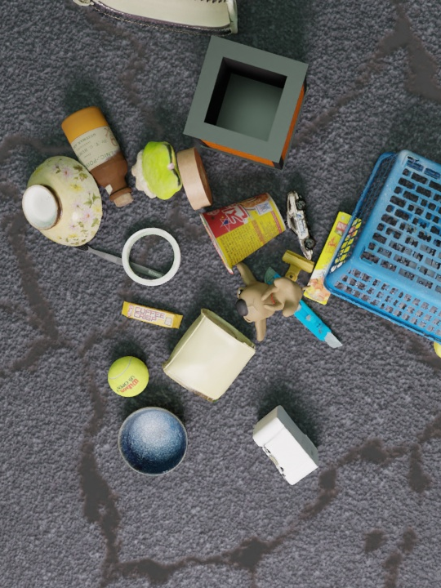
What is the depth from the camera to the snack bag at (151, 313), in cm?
123.4
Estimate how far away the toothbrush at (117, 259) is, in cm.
123.4
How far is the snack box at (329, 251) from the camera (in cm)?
120.5
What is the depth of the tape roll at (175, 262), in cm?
122.1
